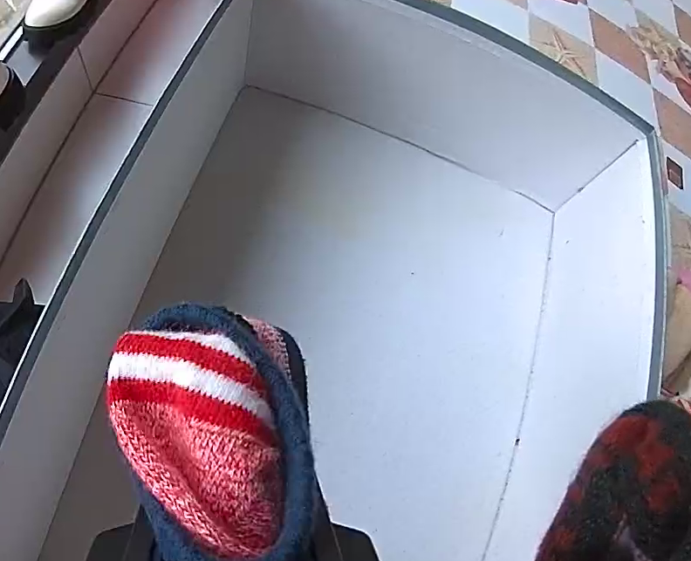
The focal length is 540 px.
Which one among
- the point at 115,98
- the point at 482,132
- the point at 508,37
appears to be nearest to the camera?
the point at 508,37

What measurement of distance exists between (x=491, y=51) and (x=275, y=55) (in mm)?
109

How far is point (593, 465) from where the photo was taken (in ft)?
0.330

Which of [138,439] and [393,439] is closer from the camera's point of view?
[138,439]

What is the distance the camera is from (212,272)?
0.807ft

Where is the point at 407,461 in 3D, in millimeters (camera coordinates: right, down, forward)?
(31, 83, 239)

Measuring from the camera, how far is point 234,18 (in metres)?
0.204

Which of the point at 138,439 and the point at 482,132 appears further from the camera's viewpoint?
the point at 482,132

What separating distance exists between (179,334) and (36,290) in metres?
0.771

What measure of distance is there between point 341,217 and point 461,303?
0.245ft

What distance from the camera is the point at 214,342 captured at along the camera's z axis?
9.8cm

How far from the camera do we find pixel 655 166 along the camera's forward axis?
0.721 feet

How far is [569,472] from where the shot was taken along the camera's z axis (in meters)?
0.204

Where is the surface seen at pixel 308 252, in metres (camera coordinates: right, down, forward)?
(-0.018, -0.014, 0.261)

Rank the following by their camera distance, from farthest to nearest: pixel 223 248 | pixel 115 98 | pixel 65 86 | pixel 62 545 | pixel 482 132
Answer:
pixel 115 98, pixel 65 86, pixel 482 132, pixel 223 248, pixel 62 545

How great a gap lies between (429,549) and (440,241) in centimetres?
15.4

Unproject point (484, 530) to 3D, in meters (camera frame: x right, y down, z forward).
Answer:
(0.073, 0.118, 0.237)

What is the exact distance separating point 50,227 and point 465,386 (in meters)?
0.752

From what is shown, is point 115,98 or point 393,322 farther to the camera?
point 115,98

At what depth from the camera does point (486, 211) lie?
0.976 ft

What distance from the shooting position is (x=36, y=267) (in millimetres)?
743

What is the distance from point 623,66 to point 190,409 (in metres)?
0.469

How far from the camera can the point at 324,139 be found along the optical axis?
28.7 centimetres
